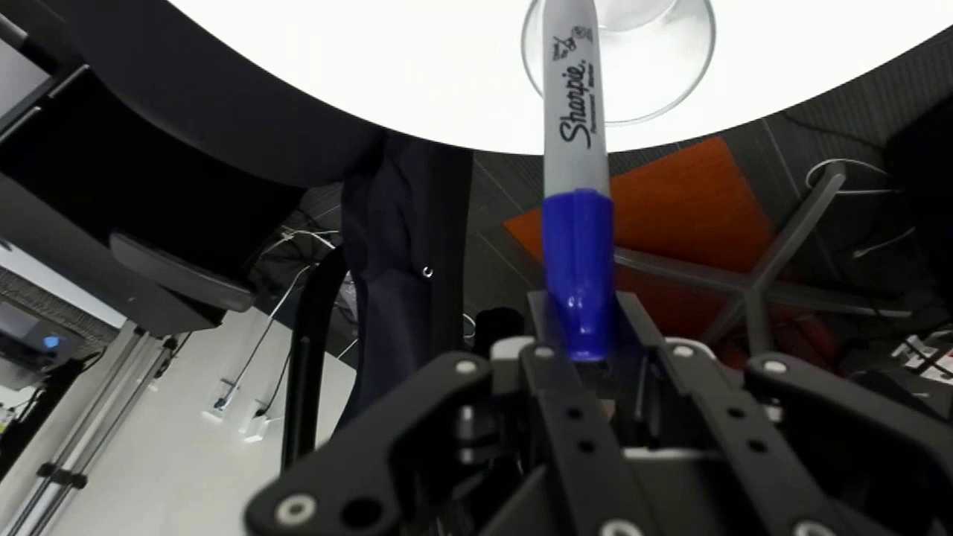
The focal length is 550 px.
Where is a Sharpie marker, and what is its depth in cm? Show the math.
Pixel: (577, 203)
Edge pixels: (544, 180), (608, 180)
Size in the image = 608 - 544 = 64 px
Actual size ≈ 2.0 cm
Distance from the camera = focal length × actual size / size in the image = 550 × 2.0 / 64 = 17.2 cm
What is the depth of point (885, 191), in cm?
121.3
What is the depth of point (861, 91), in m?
1.082
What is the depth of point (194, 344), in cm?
163.3
